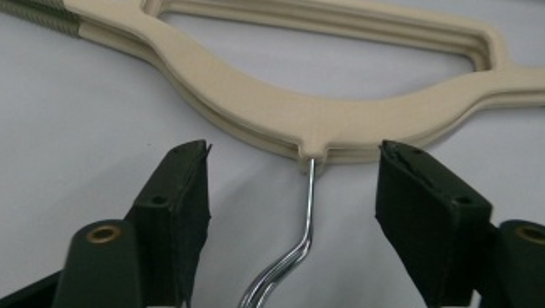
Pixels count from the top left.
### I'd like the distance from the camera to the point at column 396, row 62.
~16.2 cm

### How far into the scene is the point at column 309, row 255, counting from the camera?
~12.0 cm

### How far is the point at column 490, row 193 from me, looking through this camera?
~13.9 cm

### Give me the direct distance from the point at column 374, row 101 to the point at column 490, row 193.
~5.5 cm

